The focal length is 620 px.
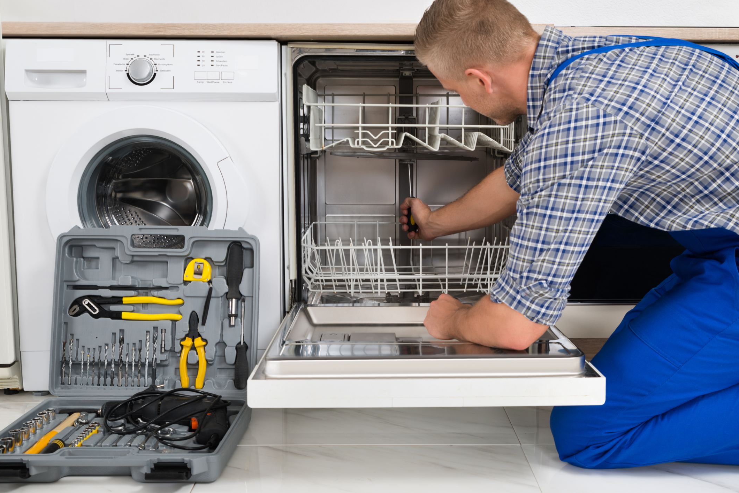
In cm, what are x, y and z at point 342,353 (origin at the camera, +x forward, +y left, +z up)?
(114, 5, -20)

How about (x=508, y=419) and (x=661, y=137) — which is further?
(x=508, y=419)

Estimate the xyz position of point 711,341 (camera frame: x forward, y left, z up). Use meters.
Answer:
(1.17, -0.66, -0.19)

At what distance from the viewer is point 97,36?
1589mm

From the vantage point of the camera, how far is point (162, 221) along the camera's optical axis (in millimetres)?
1827

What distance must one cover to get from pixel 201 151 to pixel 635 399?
115 centimetres

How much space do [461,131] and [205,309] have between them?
88 cm

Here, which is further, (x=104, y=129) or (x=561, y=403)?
(x=104, y=129)

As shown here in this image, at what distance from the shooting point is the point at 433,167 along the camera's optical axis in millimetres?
1986

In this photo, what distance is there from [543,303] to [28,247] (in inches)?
52.2

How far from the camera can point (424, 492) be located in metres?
1.17

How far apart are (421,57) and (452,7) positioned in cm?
12

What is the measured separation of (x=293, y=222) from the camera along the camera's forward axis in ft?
5.45

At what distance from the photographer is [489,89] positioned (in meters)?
1.19

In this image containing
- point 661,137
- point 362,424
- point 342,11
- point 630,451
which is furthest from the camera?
point 342,11

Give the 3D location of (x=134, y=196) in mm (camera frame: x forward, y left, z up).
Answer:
(1834, 679, 145)

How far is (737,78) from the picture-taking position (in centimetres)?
109

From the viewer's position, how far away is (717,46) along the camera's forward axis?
1.55 meters

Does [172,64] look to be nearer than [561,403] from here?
No

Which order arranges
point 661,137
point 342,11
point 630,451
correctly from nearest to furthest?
1. point 661,137
2. point 630,451
3. point 342,11

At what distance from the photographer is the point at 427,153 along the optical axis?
1785 mm

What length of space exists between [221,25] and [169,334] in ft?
2.56

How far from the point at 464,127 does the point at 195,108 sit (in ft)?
2.25
